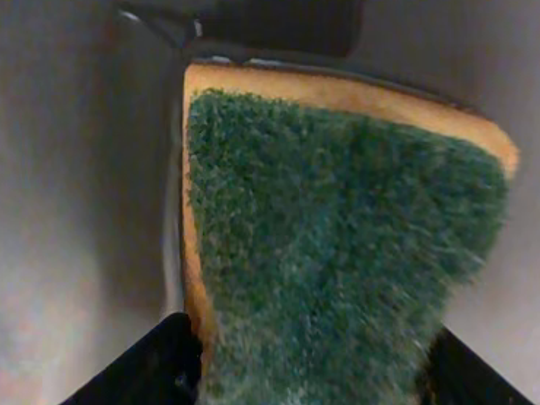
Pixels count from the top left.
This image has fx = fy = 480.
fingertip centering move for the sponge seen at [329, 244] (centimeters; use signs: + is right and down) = +0.5, -2.7
